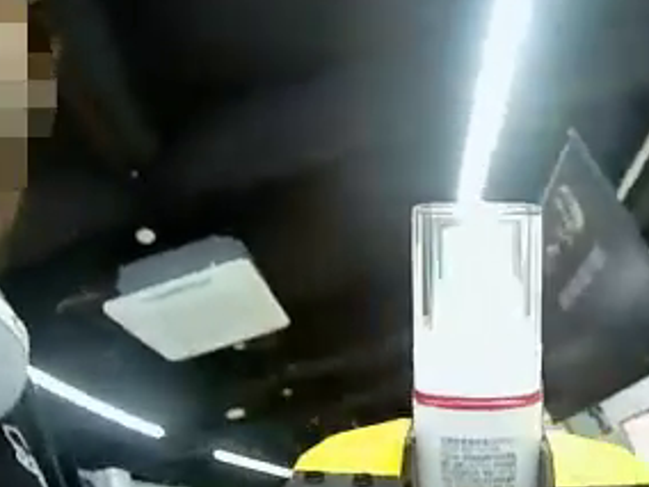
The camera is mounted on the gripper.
[INFO] farther one between the point at (604, 305) and the point at (197, 307): the point at (197, 307)
[INFO] extra camera distance the point at (218, 339) compared to the point at (172, 188): 0.75 m
[INFO] farther of the point at (305, 371) and the point at (510, 193): the point at (305, 371)
